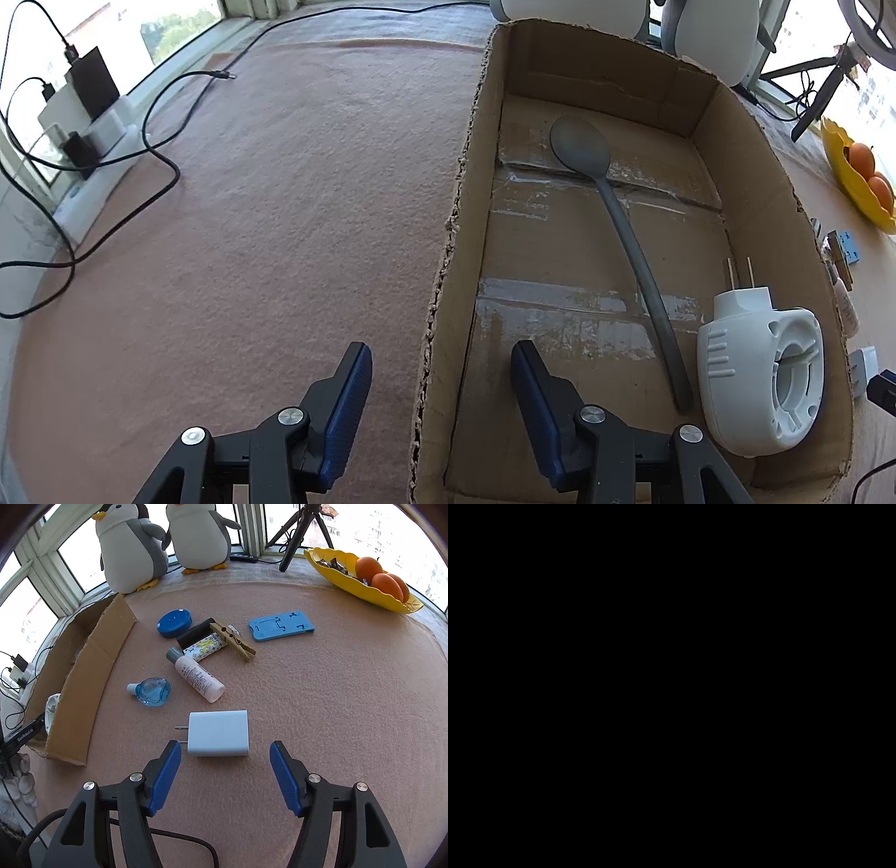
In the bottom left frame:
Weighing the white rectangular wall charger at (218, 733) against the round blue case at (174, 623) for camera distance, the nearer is the white rectangular wall charger.
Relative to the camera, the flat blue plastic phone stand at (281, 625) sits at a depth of 187 mm.
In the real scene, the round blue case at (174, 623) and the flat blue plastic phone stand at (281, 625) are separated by 138 mm, point to point.
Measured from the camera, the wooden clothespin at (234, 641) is 172 mm away.
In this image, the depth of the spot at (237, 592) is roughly 241 mm.
